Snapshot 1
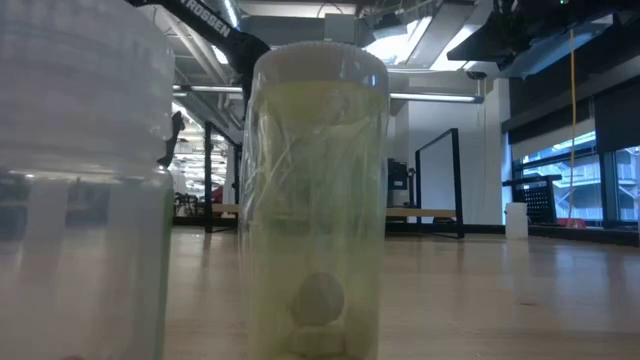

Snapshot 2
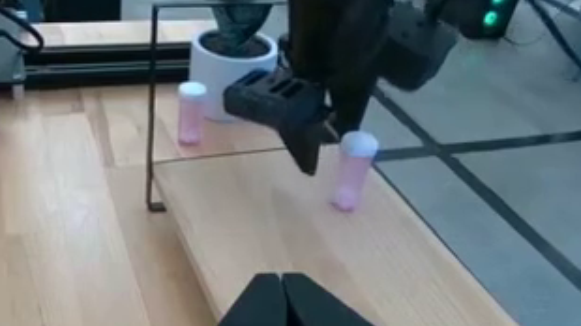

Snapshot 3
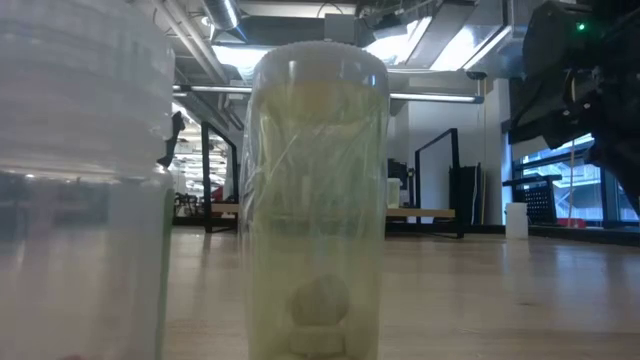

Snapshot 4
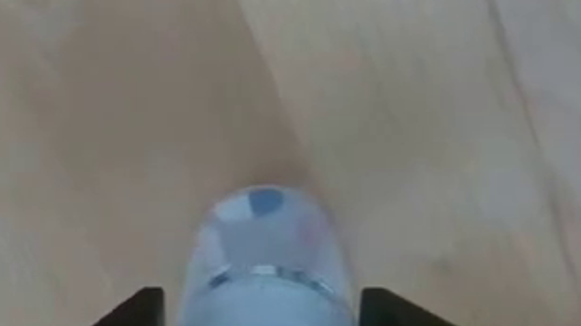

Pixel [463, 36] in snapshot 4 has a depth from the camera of 5.2 inches.
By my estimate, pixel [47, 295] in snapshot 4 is 6.0 inches from the camera.
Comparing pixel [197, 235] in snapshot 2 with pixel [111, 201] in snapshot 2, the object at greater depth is pixel [111, 201] in snapshot 2.
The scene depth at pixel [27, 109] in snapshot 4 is 5.3 inches.
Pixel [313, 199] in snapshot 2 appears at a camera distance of 20.2 inches.
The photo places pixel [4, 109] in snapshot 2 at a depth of 24.8 inches.
